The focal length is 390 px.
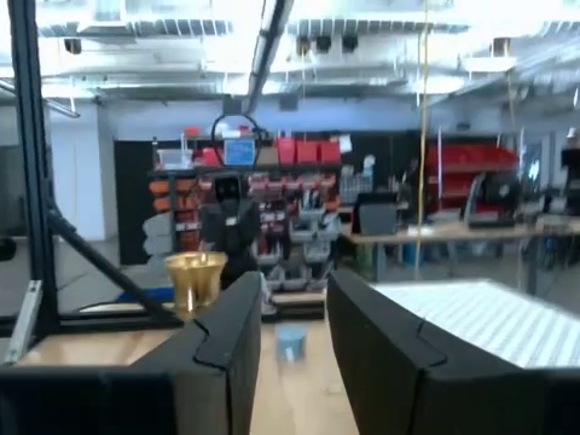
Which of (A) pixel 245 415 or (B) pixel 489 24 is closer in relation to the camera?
(A) pixel 245 415

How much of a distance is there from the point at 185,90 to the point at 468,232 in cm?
370.5

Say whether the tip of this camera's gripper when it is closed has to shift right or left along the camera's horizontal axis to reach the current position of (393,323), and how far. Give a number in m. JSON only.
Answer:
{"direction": "right", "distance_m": 0.018}

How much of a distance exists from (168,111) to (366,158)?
257.3cm

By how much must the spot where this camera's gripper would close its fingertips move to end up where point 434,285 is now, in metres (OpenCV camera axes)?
(0.183, 0.069, 0.410)

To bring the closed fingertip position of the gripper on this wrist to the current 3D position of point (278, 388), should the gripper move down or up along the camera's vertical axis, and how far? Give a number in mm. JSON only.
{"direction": "down", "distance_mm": 212}

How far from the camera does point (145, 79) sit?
4.63 m

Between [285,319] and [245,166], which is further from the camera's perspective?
[245,166]

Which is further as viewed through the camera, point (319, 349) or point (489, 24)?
point (489, 24)

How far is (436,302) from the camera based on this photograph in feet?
1.47

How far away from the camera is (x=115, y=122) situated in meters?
4.71

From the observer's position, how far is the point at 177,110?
15.742 feet

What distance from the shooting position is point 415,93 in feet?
16.65

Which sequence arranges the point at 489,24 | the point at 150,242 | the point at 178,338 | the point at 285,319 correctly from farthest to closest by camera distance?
1. the point at 489,24
2. the point at 150,242
3. the point at 285,319
4. the point at 178,338

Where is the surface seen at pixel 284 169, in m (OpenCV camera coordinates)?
(-0.042, -0.298, 2.461)

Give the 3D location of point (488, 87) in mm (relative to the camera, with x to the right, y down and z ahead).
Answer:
(2479, -1633, 5134)

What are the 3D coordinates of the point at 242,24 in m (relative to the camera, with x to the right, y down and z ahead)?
(-0.475, -1.877, 3.778)

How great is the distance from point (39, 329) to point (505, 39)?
16.511 feet

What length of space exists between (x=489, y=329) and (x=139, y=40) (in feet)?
14.82

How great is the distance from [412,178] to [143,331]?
482.5cm

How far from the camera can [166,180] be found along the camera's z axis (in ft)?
8.83

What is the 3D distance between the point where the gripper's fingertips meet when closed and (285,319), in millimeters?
681

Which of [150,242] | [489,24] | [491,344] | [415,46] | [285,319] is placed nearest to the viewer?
[491,344]

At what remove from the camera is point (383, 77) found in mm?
4709

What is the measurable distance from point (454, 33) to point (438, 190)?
180.7 cm

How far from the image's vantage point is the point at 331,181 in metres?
2.50

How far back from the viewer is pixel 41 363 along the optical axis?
0.59m
